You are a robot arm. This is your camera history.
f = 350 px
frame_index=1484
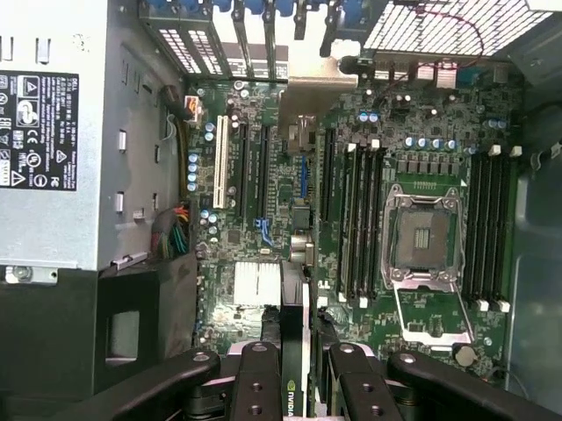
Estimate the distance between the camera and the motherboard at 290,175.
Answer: 33.4 centimetres
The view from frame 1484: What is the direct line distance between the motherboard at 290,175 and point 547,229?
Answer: 23.2 centimetres
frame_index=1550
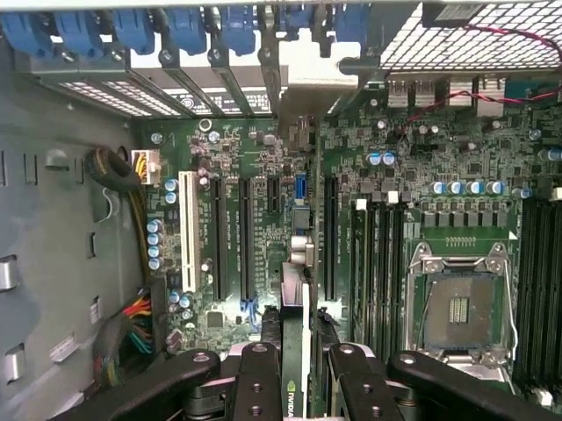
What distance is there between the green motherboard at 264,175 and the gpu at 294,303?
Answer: 13.4 centimetres
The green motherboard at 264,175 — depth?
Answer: 25.1 centimetres
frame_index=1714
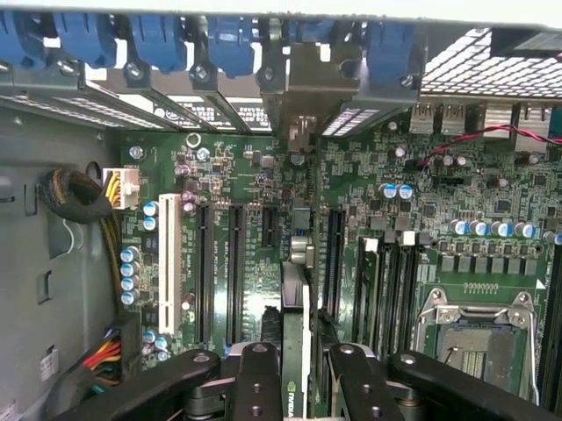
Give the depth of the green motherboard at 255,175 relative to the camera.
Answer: 21.4 centimetres
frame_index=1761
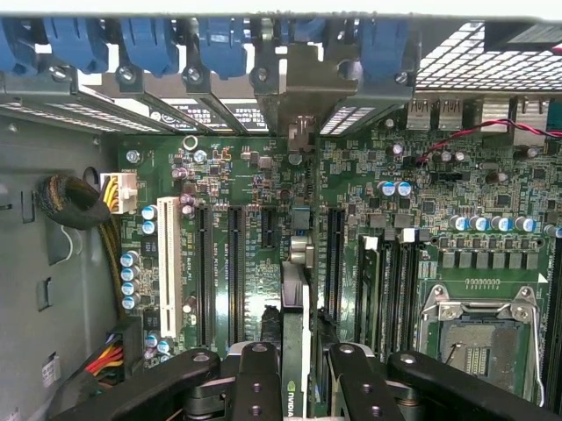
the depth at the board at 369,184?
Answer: 21.3 centimetres
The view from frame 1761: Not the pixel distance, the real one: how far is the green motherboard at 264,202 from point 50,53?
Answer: 13.5 centimetres
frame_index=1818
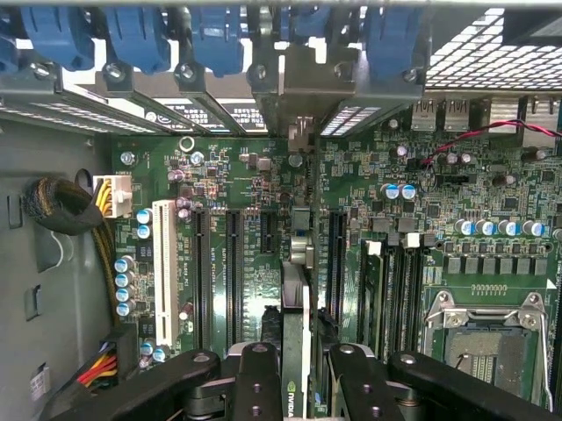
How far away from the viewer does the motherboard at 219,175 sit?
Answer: 20.6 centimetres
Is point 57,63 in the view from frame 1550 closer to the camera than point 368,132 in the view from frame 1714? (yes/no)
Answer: Yes
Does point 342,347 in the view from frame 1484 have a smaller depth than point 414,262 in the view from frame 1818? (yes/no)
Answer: Yes
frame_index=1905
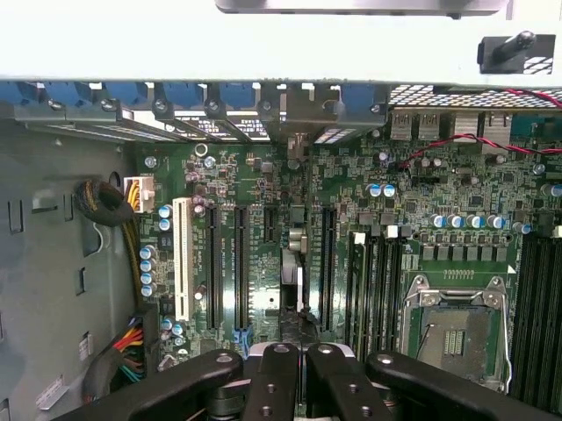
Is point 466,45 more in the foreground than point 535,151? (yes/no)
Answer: Yes
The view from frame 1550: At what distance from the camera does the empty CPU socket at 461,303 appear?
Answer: 25.4 centimetres
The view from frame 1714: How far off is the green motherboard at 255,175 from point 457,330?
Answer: 16.3 centimetres
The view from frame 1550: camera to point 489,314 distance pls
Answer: 25.4 centimetres
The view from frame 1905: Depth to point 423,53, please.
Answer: 8.8 centimetres
